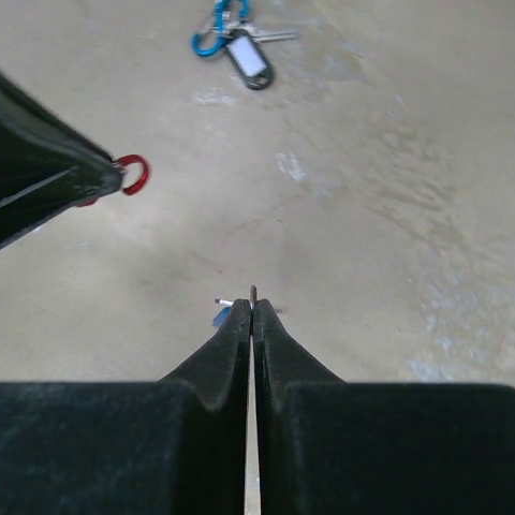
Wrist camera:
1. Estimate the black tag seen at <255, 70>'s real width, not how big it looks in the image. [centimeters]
2.2 centimeters
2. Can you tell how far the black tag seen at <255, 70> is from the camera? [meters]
0.290 meters
